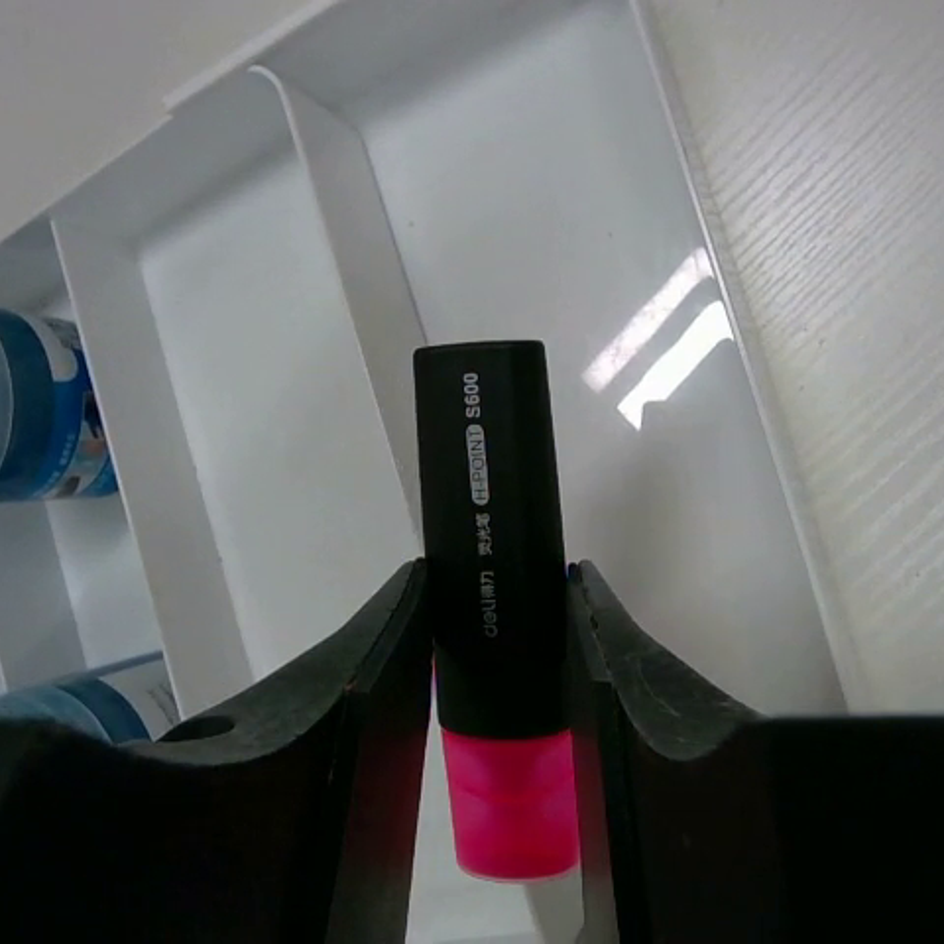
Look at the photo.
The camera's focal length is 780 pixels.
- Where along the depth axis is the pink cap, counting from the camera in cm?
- I'd say 14.0 centimeters.
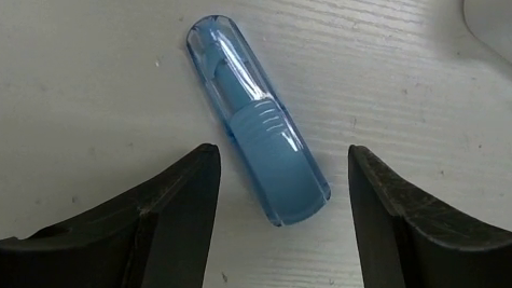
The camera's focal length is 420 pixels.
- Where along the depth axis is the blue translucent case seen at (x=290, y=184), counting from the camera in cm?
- I'd say 15.7 centimeters.
